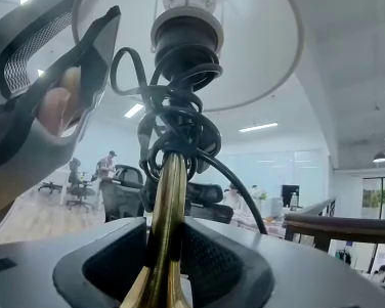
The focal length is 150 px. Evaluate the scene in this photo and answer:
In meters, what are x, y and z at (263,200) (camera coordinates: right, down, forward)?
(0.762, 0.499, 1.600)

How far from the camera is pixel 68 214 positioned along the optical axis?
7.814 ft

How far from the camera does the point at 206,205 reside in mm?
1140

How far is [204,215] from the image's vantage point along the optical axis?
1172mm

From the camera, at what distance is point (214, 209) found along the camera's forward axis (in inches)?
44.94

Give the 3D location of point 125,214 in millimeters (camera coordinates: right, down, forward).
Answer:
(-535, 508, 1156)

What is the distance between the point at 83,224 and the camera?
2196 mm

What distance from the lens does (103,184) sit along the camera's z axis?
123.1 centimetres

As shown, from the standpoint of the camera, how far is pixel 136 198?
1135 millimetres

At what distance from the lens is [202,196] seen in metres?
1.11

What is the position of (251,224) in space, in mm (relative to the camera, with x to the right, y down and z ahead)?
(608, 712, 1504)

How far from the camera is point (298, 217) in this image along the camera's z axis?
1.935ft

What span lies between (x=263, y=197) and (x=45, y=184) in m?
5.41
